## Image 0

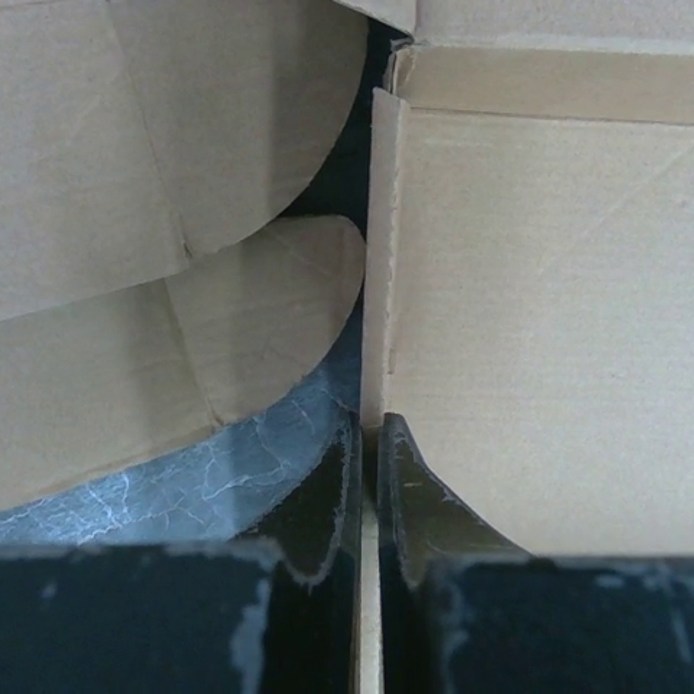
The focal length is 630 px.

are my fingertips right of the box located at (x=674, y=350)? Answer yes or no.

no

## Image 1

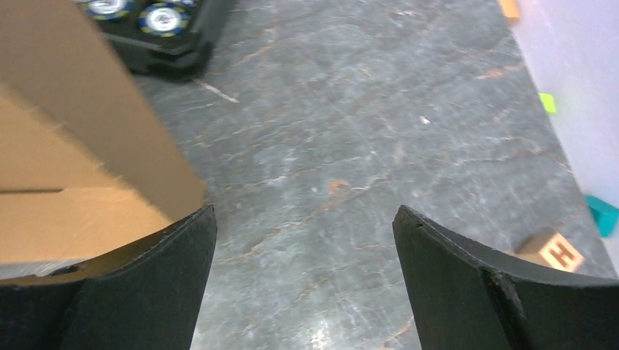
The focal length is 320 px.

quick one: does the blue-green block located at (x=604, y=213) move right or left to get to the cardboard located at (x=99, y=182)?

left

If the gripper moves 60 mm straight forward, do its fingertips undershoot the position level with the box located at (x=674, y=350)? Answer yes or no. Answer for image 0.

no

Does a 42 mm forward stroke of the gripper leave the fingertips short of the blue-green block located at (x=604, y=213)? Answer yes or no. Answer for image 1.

yes

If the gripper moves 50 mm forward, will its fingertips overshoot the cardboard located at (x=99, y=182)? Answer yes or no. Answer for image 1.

no

